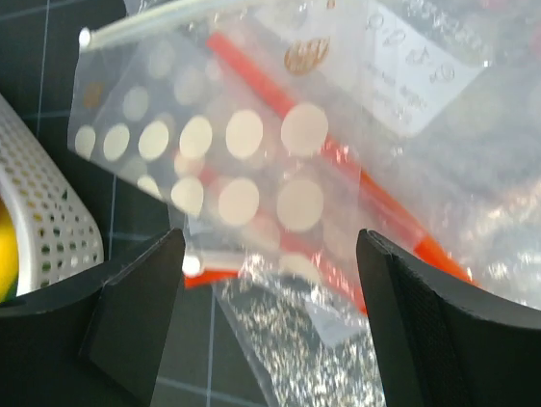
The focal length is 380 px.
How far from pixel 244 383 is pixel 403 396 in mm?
195

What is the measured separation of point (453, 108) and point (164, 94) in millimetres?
208

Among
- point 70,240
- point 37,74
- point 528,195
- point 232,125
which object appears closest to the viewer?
point 528,195

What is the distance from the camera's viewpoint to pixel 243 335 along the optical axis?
0.265m

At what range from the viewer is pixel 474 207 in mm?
202

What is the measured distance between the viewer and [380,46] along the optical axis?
0.220m

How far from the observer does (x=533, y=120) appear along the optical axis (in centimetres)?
19.2

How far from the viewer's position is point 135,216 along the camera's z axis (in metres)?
0.308

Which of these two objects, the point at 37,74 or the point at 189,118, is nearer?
the point at 189,118

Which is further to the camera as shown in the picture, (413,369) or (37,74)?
(37,74)

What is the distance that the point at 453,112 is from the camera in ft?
0.677

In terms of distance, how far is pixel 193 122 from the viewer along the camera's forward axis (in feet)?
0.850

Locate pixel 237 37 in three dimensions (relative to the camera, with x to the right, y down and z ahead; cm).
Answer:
(-2.3, -11.4, 25.6)

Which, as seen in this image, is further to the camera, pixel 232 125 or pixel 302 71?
pixel 232 125

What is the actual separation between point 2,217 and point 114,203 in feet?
0.298

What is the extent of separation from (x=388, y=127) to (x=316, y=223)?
0.073 metres

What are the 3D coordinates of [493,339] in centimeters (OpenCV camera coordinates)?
(3.4, 2.0, 5.7)

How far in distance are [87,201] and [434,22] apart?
298mm

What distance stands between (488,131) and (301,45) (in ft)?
0.374

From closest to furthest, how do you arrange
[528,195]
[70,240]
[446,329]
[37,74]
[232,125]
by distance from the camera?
[446,329] < [528,195] < [232,125] < [70,240] < [37,74]

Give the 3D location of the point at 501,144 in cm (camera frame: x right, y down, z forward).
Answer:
(12.4, -3.2, 19.8)

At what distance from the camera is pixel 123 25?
0.987ft

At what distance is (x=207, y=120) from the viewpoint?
0.252 metres
